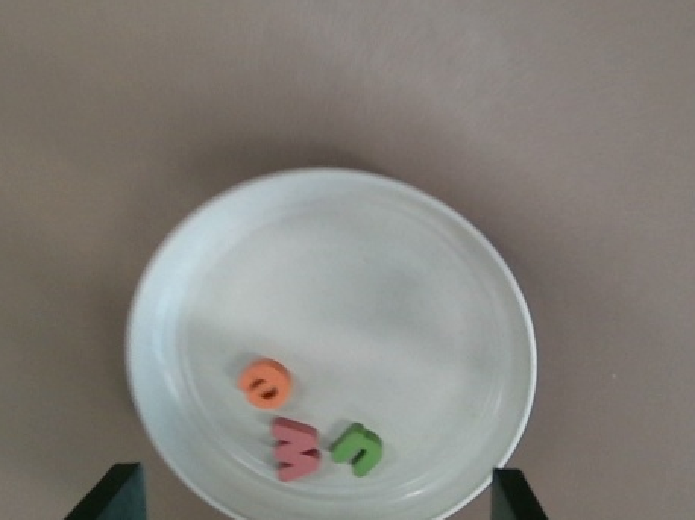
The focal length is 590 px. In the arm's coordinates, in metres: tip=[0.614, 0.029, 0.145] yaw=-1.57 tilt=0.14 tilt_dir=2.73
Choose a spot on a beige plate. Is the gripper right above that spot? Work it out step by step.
Beige plate: at (360, 278)
Spot straight below the gripper: (353, 316)
Gap right in the image ~ 0.004 m
Gap up in the image ~ 0.020 m
Image right, in the arm's axes = (cos(yaw), sin(yaw)) = (cos(-1.57), sin(-1.57)) = (0.001, -1.000)
Image up, in the arm's axes = (-sin(yaw), cos(yaw)) = (1.000, 0.001)
Move = gap right * image right + gap up * image up = 0.004 * (0.001, -1.000) + 0.020 * (1.000, 0.001) = (0.020, -0.004) m
Goal = tip + move = (0.614, 0.029) + (0.020, -0.004) = (0.634, 0.025) m
Length of the move = sqrt(0.020**2 + (-0.004)**2) = 0.02040 m
Lined up (within 0.02 m)? 0.02040 >= 0.02, so no
